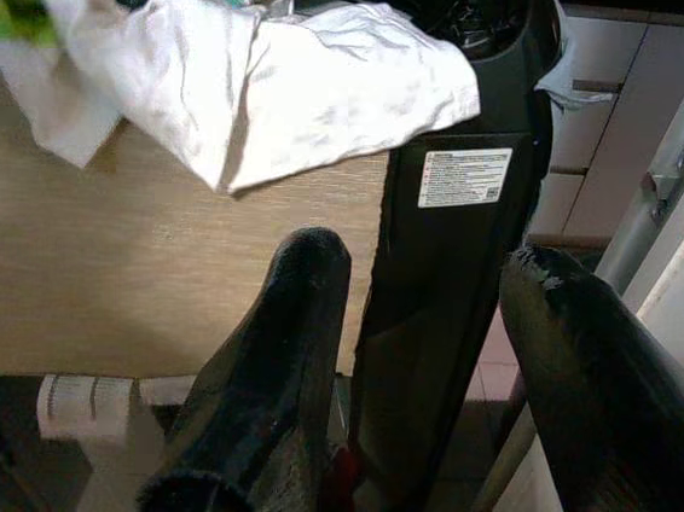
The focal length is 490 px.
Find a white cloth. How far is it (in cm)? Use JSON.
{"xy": [345, 82], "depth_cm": 28.7}
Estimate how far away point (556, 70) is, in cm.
31.8
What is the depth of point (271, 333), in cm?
6.5
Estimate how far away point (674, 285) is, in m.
0.327
